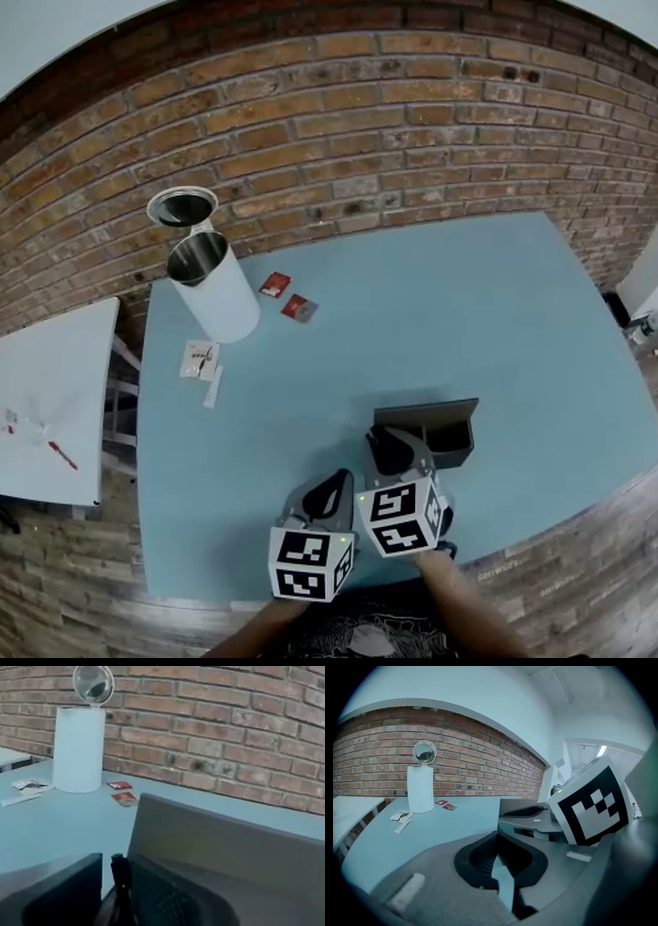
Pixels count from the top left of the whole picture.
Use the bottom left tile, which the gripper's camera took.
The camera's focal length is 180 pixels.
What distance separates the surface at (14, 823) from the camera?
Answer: Approximately 10.3 inches
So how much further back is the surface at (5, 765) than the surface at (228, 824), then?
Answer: Approximately 17.9 inches
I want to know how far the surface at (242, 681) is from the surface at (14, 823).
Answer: Approximately 27.7 inches
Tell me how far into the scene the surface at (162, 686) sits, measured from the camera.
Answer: Approximately 20.9 inches
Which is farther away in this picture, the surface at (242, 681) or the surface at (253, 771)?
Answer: The surface at (253, 771)
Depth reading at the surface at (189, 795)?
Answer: Approximately 22.6 inches
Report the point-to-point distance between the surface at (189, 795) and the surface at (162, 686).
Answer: Approximately 14.1 inches
